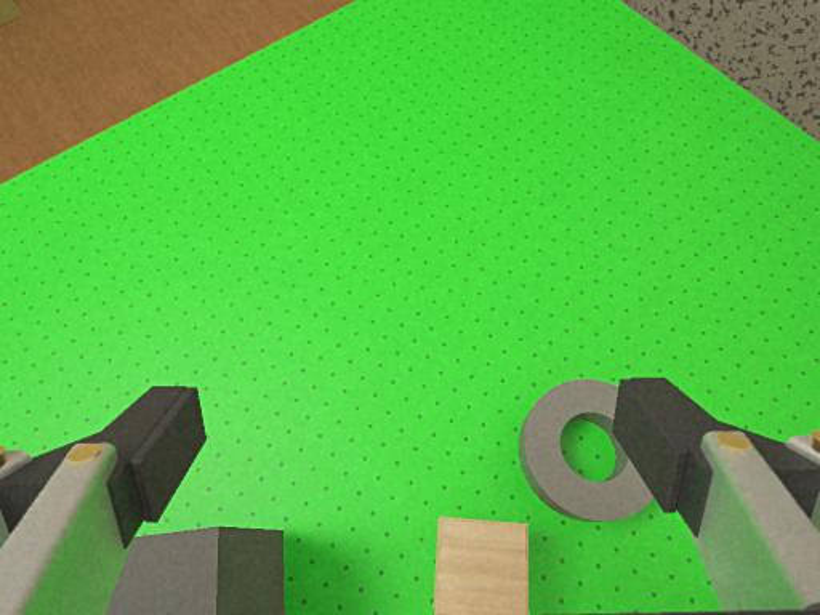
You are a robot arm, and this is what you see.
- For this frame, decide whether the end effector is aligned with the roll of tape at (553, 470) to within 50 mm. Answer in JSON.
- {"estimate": false}
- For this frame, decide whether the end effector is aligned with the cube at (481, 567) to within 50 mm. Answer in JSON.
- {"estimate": false}
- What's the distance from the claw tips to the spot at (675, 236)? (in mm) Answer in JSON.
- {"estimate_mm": 263}
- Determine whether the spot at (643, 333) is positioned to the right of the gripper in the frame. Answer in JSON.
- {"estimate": true}
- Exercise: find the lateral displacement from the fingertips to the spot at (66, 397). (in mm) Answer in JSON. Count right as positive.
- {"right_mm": -182}
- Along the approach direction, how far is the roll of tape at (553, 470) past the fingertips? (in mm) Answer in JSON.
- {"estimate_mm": 101}
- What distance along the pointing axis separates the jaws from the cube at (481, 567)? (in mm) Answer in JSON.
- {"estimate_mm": 62}
